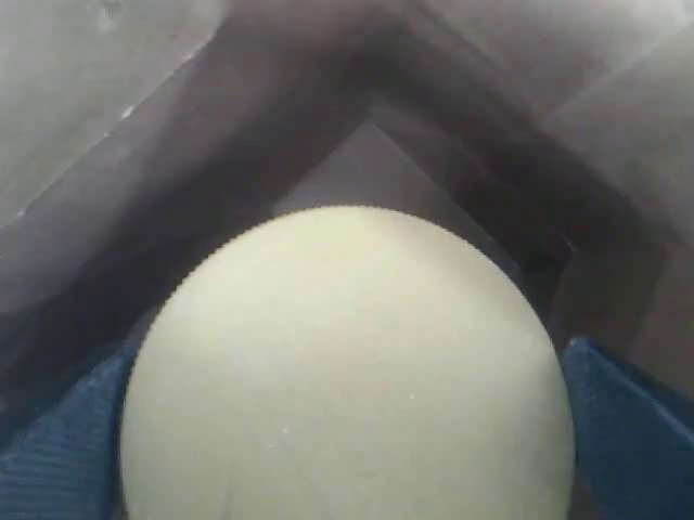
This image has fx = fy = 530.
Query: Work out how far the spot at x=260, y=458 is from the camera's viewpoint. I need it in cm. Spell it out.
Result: seven centimetres
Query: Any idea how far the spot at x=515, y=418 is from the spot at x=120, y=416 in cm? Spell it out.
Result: six centimetres
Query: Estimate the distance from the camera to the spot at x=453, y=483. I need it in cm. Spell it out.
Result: seven centimetres
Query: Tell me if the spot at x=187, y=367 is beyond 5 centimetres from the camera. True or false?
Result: true
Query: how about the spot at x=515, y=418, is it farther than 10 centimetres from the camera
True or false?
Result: false
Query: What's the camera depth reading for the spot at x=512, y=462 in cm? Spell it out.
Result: eight centimetres
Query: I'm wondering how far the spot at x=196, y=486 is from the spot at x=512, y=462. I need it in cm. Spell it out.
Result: four centimetres
